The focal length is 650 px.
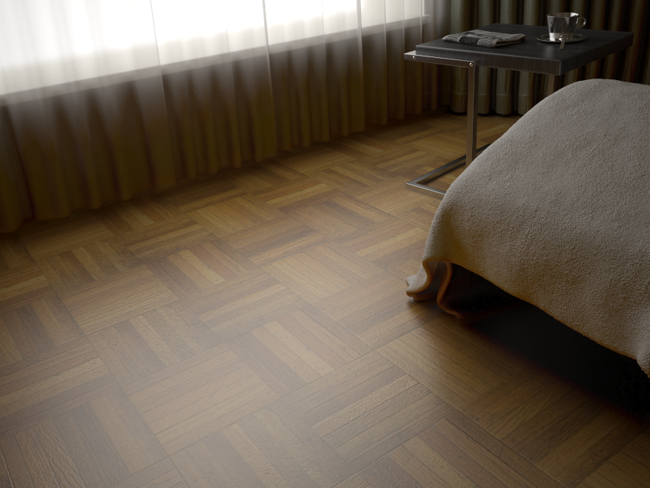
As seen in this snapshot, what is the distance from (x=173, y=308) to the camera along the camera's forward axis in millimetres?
1760

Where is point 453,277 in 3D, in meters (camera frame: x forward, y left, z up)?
(1.66, -0.32, -0.08)

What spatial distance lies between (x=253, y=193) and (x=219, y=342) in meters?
0.93

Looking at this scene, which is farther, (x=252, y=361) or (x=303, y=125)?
(x=303, y=125)

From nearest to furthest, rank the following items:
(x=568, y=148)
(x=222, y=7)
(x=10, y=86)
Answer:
1. (x=568, y=148)
2. (x=10, y=86)
3. (x=222, y=7)

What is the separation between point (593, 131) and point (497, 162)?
0.70 ft

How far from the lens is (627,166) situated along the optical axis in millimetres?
1318

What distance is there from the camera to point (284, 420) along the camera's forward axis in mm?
1363

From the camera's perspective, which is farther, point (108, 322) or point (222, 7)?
point (222, 7)

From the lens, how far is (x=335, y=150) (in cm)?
281

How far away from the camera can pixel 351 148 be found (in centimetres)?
283

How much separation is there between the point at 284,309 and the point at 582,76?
2.08 m

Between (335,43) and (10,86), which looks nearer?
(10,86)

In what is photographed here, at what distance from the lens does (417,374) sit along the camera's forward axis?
1.47 meters

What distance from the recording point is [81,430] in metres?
1.37

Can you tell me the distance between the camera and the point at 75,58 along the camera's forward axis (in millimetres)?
2105

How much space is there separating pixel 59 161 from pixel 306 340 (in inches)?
45.1

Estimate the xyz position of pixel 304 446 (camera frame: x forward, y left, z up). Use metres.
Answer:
(1.30, 0.04, -0.39)

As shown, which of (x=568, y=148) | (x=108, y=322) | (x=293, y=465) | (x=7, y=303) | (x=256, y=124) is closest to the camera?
(x=293, y=465)

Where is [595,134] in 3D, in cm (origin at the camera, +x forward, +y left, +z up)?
(142, -59, 24)

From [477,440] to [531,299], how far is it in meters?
0.30

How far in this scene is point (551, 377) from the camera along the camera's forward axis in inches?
56.4

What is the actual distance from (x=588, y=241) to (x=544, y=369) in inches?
13.8
